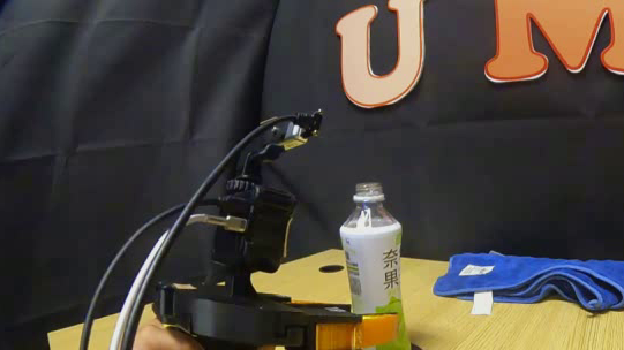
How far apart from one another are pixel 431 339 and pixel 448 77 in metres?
0.507

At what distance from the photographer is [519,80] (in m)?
0.505

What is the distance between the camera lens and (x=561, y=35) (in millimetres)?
435

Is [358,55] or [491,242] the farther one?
[358,55]

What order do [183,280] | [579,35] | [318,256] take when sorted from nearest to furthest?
1. [579,35]
2. [318,256]
3. [183,280]

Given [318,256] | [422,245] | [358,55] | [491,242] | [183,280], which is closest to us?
[491,242]

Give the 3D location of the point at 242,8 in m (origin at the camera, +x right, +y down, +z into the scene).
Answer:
(-0.303, -0.623, 1.117)

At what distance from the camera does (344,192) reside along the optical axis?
0.871 m

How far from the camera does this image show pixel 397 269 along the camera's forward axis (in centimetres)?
33.1

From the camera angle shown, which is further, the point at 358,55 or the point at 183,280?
the point at 183,280

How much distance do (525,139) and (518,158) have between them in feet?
0.124

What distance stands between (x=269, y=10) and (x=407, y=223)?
95.4 centimetres

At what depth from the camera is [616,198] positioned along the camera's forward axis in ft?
1.290

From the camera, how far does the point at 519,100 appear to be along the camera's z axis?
1.673 feet

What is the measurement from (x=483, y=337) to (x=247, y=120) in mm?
956

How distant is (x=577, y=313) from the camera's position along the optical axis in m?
0.337

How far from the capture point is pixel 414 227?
2.362 feet

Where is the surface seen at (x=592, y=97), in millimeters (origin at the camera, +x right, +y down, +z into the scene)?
(389, -149, 408)

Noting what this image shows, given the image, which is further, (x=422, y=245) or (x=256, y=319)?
(x=422, y=245)

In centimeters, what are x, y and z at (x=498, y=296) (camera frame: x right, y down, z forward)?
(26.2, 20.3, 44.9)

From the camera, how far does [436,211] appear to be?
2.205 feet

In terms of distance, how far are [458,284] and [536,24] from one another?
505mm

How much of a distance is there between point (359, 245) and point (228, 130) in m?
0.840
